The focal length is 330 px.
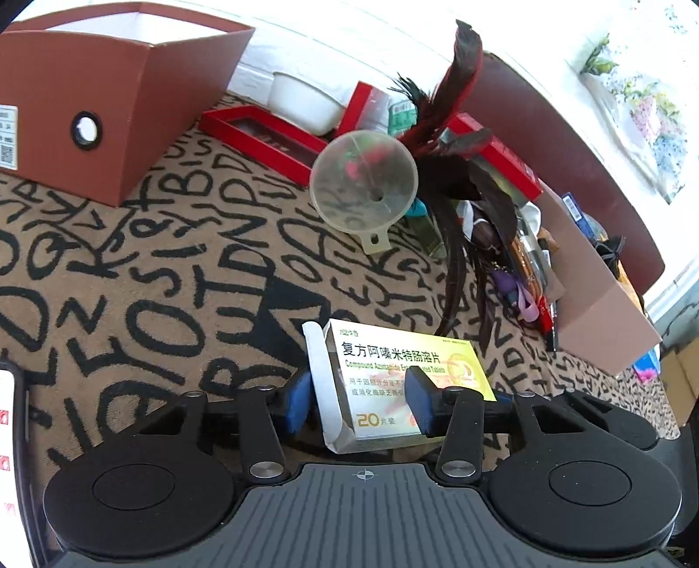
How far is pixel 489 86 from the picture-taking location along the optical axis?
404 millimetres

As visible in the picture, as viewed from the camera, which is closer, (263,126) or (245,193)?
(245,193)

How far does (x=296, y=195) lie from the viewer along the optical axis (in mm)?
267

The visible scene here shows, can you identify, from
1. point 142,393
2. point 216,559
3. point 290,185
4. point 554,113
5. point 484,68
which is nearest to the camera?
point 216,559

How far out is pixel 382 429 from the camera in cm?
13.3

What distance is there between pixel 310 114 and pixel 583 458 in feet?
1.242

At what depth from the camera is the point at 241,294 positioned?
0.572ft

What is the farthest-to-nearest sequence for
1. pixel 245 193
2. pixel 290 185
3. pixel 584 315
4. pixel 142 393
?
pixel 584 315 → pixel 290 185 → pixel 245 193 → pixel 142 393

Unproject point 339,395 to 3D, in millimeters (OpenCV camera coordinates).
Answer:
(-10, 43, 140)

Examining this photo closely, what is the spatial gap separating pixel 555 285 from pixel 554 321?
4.6 centimetres

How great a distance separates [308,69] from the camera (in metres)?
0.395

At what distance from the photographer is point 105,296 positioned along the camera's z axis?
0.124 metres

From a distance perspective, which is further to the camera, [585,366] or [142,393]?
[585,366]

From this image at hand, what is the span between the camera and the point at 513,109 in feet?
1.399

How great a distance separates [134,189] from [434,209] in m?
0.226

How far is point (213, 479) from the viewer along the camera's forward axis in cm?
5.4

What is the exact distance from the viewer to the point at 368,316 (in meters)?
0.218

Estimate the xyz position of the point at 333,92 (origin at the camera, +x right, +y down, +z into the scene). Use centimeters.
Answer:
(-4.2, -31.0, 42.6)

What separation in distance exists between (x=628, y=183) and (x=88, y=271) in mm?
884

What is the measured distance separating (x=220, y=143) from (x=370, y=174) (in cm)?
14.7

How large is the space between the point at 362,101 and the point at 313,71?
0.499 feet

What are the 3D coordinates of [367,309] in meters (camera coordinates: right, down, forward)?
(0.004, 0.008, 0.222)

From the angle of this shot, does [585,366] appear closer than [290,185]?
No
